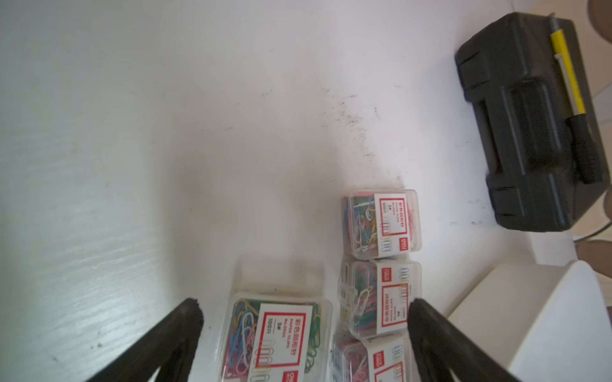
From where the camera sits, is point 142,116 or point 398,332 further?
point 398,332

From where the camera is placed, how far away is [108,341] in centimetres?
11.5

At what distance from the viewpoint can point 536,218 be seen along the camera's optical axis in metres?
0.24

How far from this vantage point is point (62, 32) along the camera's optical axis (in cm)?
11.9

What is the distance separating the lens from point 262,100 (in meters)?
0.16

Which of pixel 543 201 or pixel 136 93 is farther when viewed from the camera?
pixel 543 201

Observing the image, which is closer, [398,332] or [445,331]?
[445,331]

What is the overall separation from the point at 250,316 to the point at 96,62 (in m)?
0.17

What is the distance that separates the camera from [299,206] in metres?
0.17

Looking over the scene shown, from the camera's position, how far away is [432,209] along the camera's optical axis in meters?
0.23

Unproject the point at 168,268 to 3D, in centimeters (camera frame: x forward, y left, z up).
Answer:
(12.9, 8.3, -4.5)

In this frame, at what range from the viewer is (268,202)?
6.24 inches

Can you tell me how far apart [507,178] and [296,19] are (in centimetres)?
29.0

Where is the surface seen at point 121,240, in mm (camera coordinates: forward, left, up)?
(121, 105, -27)

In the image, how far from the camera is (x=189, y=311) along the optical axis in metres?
0.09

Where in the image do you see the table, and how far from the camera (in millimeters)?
(165, 132), 136 millimeters

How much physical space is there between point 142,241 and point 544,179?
374 mm

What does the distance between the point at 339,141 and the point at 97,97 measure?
166 mm
